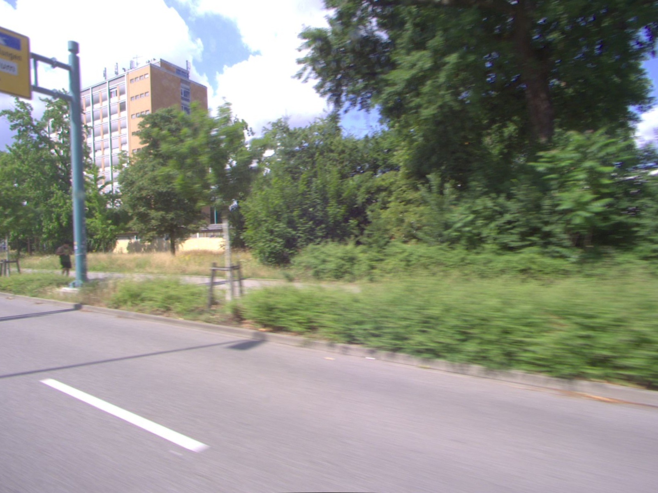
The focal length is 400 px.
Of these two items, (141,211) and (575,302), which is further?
(141,211)

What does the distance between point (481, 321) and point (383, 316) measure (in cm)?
137

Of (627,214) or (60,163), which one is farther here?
(60,163)

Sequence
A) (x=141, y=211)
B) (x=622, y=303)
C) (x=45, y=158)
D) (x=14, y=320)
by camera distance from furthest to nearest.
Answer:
1. (x=45, y=158)
2. (x=141, y=211)
3. (x=14, y=320)
4. (x=622, y=303)

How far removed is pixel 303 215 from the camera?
1981cm

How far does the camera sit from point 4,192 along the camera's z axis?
660 inches

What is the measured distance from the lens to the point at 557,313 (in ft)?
15.8

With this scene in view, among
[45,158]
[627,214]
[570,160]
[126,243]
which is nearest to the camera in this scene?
[627,214]

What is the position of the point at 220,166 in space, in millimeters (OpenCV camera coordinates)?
(-2277, -1606, 8477)

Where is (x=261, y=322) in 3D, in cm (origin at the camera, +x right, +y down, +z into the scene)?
(-124, 135, 739)

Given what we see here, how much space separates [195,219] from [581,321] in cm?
2893

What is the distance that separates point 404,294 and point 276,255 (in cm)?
1356

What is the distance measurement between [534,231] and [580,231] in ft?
4.81

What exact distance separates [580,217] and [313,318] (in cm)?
687

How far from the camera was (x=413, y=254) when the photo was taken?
12404 mm

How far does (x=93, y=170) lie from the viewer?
110ft

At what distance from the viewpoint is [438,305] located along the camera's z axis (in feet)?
17.9

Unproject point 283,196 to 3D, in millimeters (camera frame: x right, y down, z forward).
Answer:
(-2453, -2591, 22043)

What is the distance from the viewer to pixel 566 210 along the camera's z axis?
11029 mm

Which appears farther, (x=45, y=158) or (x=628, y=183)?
(x=45, y=158)

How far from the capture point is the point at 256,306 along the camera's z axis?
734cm

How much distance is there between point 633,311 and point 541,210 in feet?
23.8

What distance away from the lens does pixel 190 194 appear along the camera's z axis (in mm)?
8956
